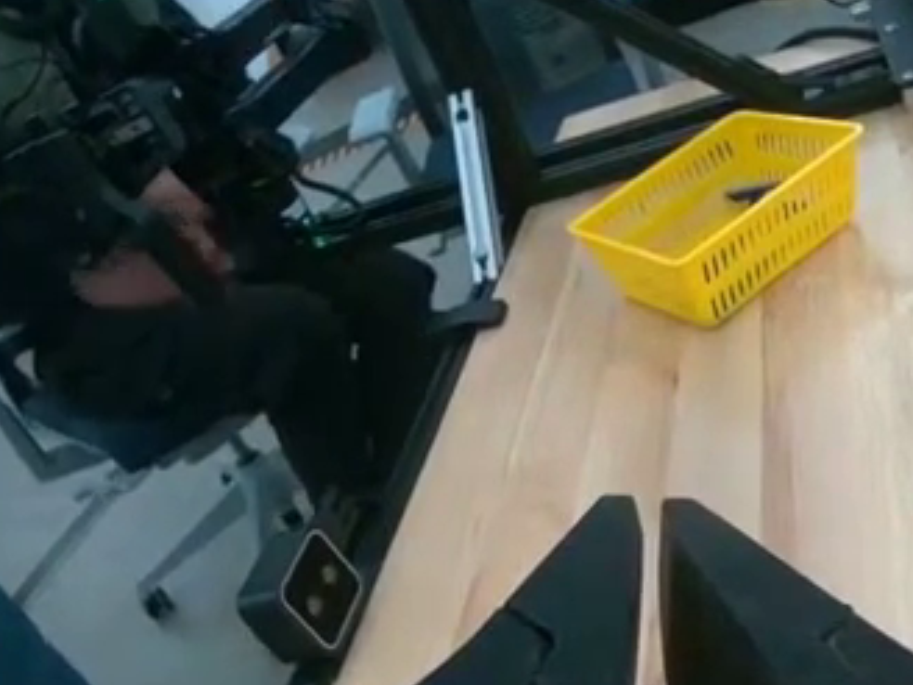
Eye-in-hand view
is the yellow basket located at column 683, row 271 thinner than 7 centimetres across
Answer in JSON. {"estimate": false}
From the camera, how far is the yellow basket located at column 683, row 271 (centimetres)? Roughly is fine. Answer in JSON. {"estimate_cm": 48}
